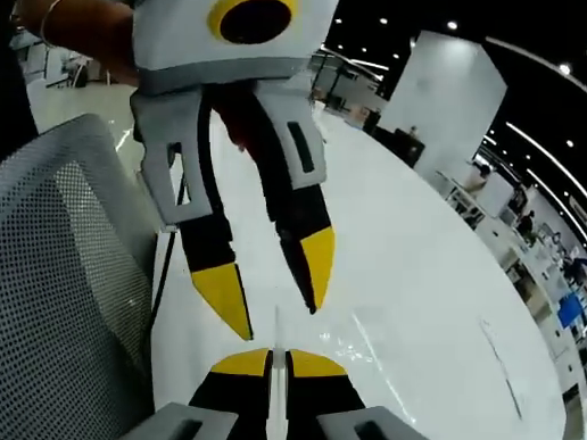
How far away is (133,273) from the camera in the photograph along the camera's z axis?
0.194 m

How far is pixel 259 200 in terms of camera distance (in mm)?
399

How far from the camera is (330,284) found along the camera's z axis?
308mm

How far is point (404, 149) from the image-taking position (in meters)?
2.216

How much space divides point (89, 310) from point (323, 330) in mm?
232

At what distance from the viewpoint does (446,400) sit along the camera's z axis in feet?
0.679

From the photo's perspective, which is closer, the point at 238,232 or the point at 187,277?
the point at 187,277

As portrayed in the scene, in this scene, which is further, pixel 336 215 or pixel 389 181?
pixel 389 181

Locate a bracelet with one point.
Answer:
(56, 2)

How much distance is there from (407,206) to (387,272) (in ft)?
1.319

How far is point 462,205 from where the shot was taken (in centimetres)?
267.9

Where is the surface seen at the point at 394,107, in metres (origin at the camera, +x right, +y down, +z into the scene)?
(1.254, -1.388, 2.546)

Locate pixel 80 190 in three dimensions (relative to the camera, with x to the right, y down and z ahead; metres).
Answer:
(-0.168, -0.026, 0.134)

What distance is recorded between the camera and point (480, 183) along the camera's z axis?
1.845 metres

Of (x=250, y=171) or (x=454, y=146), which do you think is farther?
(x=454, y=146)

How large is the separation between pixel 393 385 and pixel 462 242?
706mm

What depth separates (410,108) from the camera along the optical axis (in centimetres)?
234.3

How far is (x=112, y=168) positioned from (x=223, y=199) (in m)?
0.195
